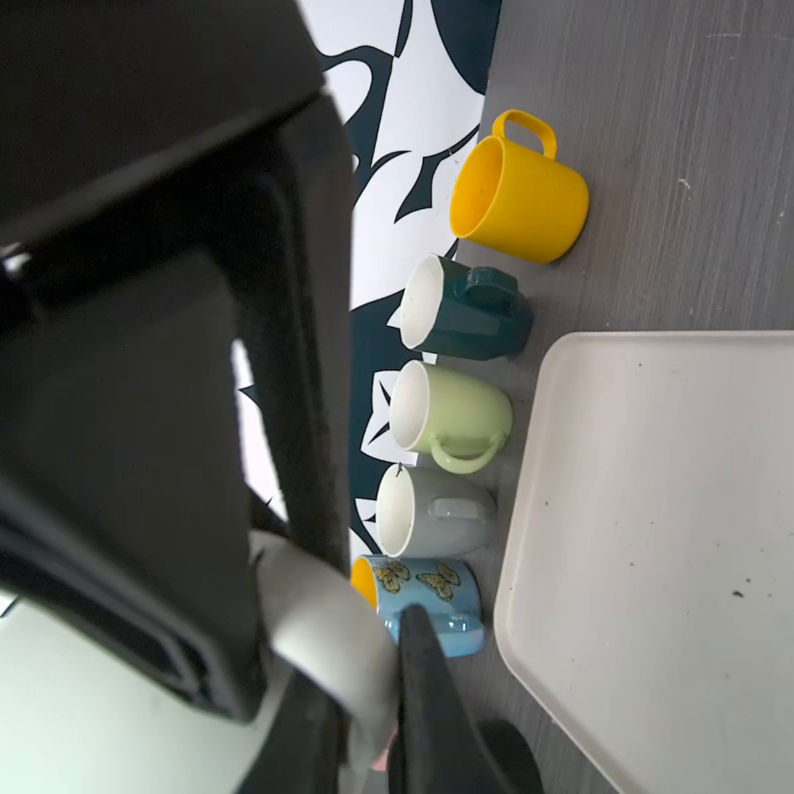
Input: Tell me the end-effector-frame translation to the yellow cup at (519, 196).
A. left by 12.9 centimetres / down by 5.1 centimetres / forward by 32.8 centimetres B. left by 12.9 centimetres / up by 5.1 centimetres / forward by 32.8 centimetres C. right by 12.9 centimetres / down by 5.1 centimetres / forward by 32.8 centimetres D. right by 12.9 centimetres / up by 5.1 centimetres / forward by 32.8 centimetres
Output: D.
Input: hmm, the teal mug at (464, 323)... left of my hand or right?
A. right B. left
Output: A.
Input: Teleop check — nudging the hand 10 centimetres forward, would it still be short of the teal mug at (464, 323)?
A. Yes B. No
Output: A.
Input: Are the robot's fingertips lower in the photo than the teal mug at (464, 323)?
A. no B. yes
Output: B.
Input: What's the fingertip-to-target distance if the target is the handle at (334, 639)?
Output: 2.4 centimetres
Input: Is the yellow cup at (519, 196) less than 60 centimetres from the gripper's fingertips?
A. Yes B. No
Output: A.
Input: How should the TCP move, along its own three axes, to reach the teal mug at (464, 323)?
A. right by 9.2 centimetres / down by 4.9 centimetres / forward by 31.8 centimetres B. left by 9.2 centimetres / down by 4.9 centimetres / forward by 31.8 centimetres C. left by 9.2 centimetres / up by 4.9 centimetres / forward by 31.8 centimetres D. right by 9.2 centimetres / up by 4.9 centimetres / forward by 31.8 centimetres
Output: A.
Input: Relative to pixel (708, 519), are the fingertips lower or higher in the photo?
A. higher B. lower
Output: B.
